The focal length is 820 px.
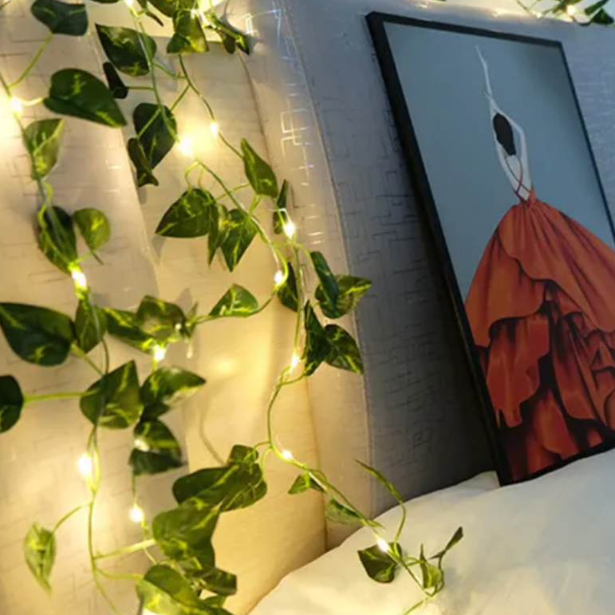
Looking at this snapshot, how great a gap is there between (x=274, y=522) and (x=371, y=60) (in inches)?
20.5

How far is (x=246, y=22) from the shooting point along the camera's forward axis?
0.87m

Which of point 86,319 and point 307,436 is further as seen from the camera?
point 307,436

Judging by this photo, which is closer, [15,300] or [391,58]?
[15,300]

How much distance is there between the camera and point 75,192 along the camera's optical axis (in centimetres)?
66

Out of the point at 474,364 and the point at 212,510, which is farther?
the point at 474,364

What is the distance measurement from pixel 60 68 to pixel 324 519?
0.53m

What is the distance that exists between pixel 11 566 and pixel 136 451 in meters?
0.13

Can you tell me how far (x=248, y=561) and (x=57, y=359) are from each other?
1.13 feet

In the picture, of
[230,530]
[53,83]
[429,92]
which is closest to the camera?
[53,83]

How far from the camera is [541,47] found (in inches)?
46.7

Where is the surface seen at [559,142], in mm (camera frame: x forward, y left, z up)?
(1149, -354, 232)

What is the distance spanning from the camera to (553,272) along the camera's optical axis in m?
1.04

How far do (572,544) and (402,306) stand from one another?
300mm

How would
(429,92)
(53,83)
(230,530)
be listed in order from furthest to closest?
(429,92), (230,530), (53,83)

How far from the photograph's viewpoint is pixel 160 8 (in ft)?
2.73

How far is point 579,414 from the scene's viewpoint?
1.00m

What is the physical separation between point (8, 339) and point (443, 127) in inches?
23.1

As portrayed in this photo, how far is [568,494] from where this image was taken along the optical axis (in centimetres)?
83

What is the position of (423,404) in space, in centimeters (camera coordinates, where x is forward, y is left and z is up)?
(92, -13, -11)

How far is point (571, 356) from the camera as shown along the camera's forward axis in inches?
40.1

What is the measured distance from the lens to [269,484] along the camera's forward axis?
85 cm

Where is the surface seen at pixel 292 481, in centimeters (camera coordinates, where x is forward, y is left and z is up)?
(87, 2, -18)
